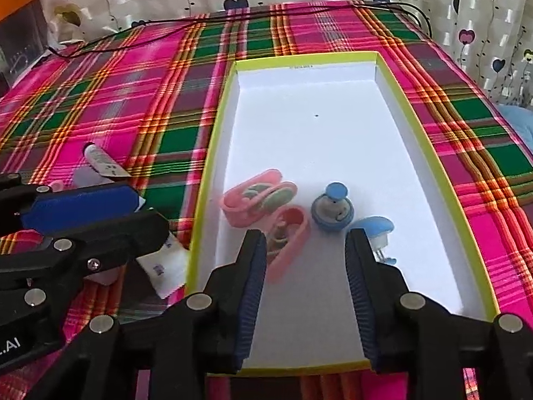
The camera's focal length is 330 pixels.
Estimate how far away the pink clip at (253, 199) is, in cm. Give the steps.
Real size ≈ 4.5 cm
Edge pixels: (225, 215), (285, 181)
Apparent size = √((285 - 225)² + (215 - 181)²) = 69 px
Distance from the camera = focal length × real size / apparent size = 330 × 4.5 / 69 = 21.5 cm
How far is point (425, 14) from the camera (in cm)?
63.7
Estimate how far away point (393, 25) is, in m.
0.483
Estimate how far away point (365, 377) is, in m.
0.140
